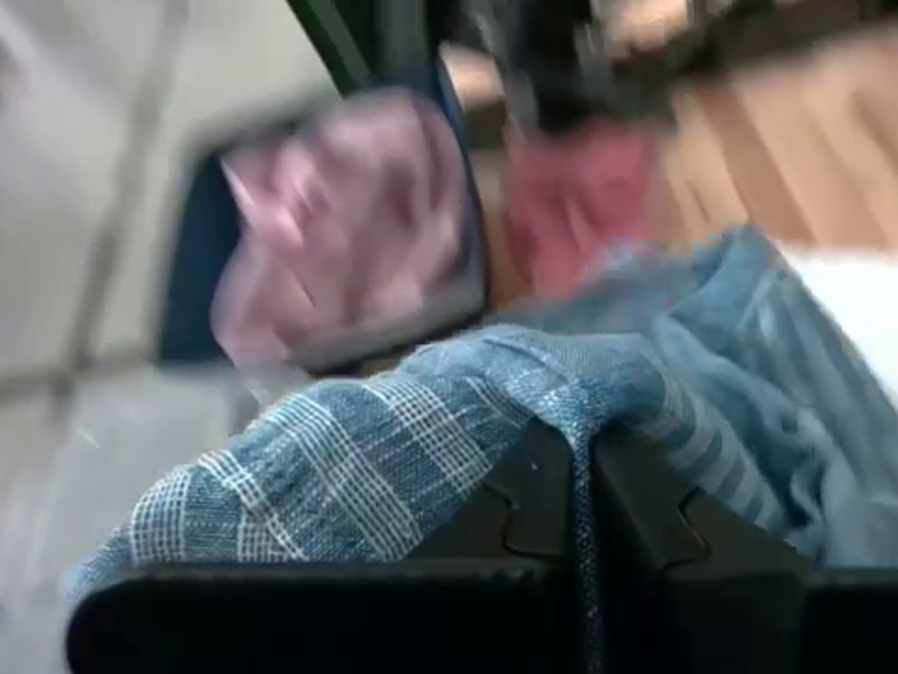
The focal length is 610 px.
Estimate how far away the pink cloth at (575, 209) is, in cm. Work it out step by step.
Physical size ≈ 14.2 cm
Edge pixels: (507, 209), (646, 209)
Size in the image = 646 - 507 = 139 px
Distance = focal length × physical size / size in the image = 610 × 14.2 / 139 = 62.3 cm
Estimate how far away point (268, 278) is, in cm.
51.7
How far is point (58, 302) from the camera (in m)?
2.098
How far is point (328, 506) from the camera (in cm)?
9.7
